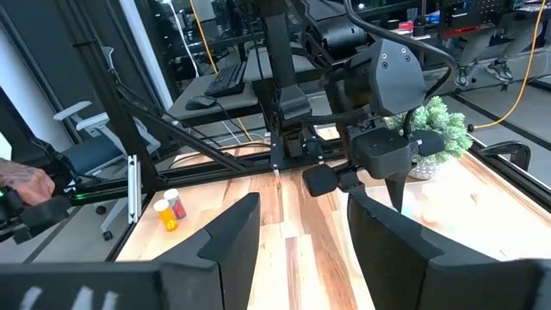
Q: Under 1 m from the camera, the office chair near <86, 147>?
A. Yes
B. No
A: B. No
Q: How much distance separates the camera from the point at <236, 34>?
A. 3.4 m
B. 12.0 m
C. 6.4 m
D. 1.8 m
A: A. 3.4 m
Q: Compute the depth of the point at <39, 19> in camera coordinates.
A. 3.1 m
B. 1.6 m
C. 1.1 m
D. 2.2 m
A: D. 2.2 m
Q: Check if the point at <55, 54> is closer to camera than the point at <269, 40>.
A. Yes
B. No
A: B. No
